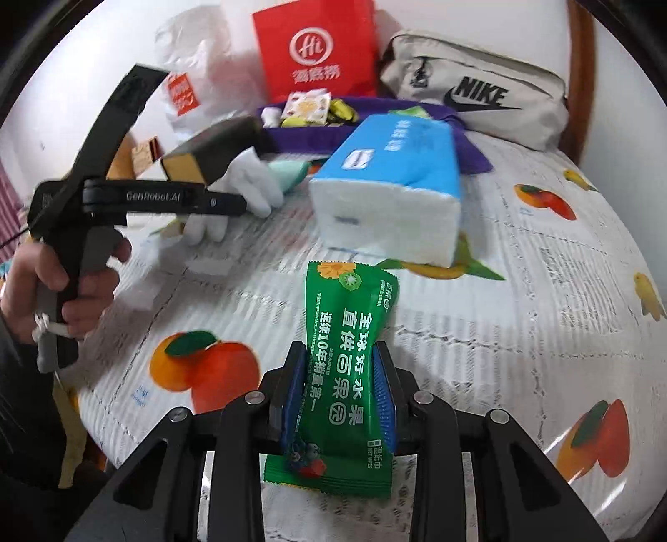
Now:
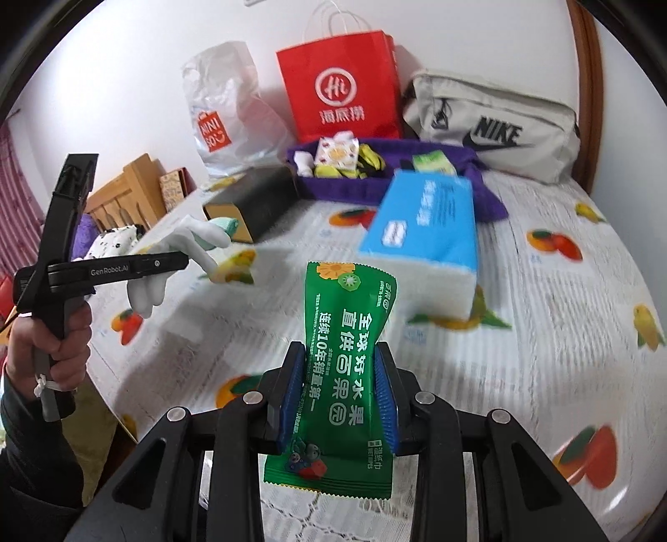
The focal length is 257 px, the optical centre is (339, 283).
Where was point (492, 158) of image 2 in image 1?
[475, 118]
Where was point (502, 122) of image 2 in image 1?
[487, 83]
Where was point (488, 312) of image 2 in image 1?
[474, 261]
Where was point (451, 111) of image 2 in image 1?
[432, 70]
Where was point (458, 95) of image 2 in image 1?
[440, 55]
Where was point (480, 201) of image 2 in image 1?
[462, 151]
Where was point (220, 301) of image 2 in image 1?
[168, 255]
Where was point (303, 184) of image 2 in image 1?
[269, 136]
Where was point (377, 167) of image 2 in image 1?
[349, 119]
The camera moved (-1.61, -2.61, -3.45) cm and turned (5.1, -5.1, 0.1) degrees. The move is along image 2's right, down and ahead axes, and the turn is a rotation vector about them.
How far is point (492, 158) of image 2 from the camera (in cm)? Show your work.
Same point in image 1: (475, 118)
Lens distortion: too large to triangulate
Estimated depth: about 36.3 cm
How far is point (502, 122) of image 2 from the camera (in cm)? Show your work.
Same point in image 1: (487, 83)
Lens distortion: too large to triangulate
Estimated depth: about 31.3 cm
